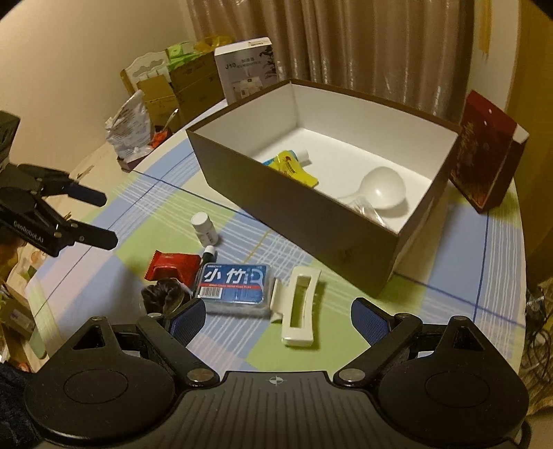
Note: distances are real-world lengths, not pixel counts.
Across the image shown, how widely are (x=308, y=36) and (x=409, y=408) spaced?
5.260 feet

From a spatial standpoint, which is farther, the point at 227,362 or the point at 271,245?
the point at 271,245

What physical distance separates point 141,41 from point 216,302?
1.895 m

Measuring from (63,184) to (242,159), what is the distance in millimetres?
218

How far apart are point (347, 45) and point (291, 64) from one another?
1.224 feet

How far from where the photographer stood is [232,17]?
1259mm

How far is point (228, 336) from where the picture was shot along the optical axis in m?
0.271

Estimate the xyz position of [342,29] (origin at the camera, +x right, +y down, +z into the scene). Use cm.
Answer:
(37.8, -115.1, 104.6)

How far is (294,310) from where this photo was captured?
0.863ft

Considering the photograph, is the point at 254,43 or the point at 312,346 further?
the point at 254,43

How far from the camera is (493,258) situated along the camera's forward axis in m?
0.265

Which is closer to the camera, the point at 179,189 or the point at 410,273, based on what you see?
the point at 410,273

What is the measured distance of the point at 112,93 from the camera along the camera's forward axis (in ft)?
4.065

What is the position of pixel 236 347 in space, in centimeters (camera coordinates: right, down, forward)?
(-4.2, 12.1, 26.1)

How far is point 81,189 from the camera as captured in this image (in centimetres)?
24.0

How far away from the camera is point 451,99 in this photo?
1.004 metres

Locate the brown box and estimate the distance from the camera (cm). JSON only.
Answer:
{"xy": [304, 210], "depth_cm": 26.3}

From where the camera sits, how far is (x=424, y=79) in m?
1.023
